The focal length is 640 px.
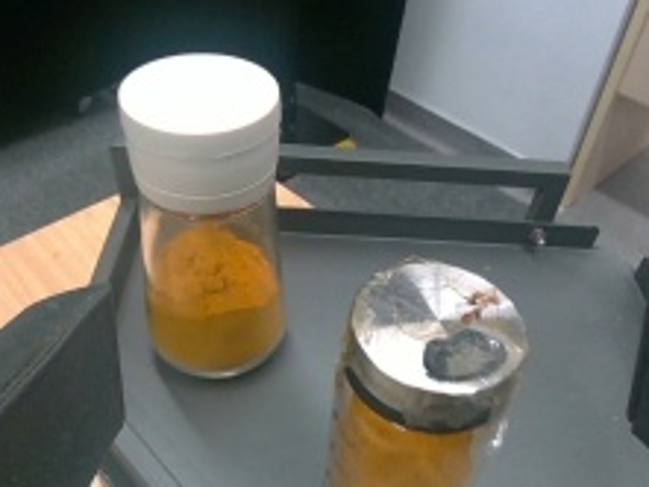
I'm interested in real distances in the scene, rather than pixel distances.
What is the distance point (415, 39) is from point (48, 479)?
213.5cm

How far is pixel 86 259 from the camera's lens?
0.534 meters

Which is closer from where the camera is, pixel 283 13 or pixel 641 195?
pixel 283 13

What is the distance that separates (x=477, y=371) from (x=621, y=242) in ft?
5.693

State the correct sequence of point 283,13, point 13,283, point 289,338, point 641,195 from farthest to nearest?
point 641,195 > point 283,13 > point 13,283 > point 289,338

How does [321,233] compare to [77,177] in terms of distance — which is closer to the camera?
[321,233]

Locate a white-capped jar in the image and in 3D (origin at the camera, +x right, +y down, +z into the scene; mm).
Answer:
(204, 215), at (-44, -10, 236)

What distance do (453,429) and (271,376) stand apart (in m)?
0.129

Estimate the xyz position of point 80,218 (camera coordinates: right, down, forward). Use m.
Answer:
(-0.219, -0.022, 0.574)

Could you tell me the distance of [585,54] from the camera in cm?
168.4

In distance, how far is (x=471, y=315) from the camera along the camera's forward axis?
0.203 m

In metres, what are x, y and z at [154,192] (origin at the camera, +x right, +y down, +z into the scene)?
(-0.060, -0.018, 0.228)

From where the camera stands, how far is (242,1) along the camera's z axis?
5.481ft

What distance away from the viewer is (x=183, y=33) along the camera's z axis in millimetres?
1617

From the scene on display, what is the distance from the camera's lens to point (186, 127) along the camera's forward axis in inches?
8.36

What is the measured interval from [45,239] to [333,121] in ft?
4.552

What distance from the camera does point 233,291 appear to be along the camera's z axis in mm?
265

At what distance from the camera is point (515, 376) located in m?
0.192
